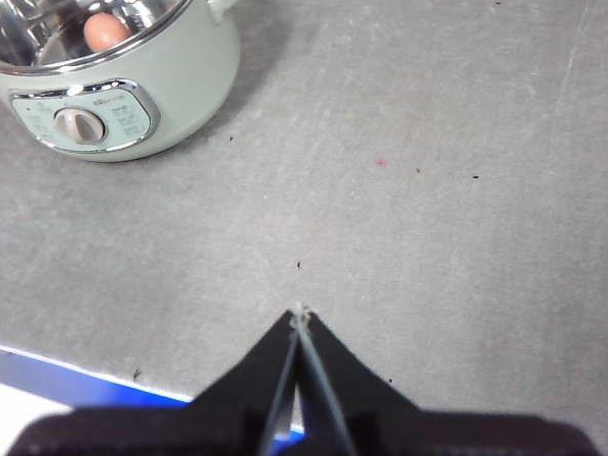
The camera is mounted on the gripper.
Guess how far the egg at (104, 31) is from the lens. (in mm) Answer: 454mm
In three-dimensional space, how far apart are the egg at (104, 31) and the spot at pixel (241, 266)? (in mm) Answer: 270mm
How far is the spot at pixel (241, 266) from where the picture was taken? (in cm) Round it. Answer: 41cm
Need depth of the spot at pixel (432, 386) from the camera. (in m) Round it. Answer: 0.35m
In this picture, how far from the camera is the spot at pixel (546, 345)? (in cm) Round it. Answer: 36cm
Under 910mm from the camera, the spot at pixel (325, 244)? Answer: yes
